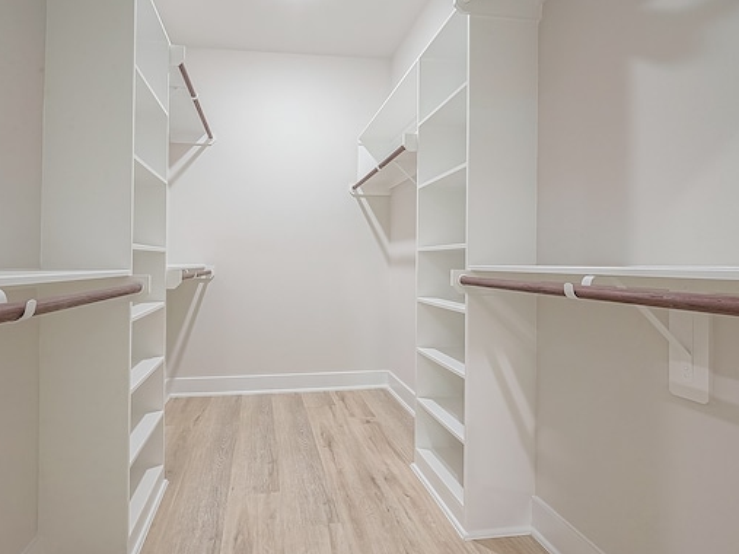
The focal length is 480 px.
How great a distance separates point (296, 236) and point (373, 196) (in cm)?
67

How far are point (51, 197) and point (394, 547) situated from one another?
1604mm

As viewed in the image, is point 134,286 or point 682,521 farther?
point 134,286

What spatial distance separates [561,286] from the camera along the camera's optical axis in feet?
3.86

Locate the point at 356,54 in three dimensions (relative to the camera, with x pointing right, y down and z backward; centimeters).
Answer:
(-10, -168, -357)

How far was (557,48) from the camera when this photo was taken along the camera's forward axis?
5.42 feet

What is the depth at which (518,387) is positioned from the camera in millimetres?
1747

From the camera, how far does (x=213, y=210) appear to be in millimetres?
3444

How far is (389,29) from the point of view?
10.5ft

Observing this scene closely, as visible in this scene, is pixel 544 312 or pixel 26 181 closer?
pixel 26 181

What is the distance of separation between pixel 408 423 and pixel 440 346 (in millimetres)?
805

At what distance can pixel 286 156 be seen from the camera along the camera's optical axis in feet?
11.6

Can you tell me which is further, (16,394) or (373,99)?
(373,99)

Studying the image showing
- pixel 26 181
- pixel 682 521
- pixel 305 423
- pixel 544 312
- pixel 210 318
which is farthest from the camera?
pixel 210 318

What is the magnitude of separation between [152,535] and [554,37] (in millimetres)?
2253

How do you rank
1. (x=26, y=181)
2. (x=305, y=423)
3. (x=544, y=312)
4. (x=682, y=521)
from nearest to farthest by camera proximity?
(x=682, y=521) < (x=26, y=181) < (x=544, y=312) < (x=305, y=423)

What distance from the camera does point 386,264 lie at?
371 centimetres

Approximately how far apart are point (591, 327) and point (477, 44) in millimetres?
1049

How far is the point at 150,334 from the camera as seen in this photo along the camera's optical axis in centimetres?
208

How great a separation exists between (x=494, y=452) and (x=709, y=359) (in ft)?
2.74

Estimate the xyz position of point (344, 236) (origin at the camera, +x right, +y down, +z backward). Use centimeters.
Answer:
(-19, -31, -363)

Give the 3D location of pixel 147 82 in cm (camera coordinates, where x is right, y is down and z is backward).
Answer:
(-84, -73, -176)

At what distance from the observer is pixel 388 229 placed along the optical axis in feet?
12.1
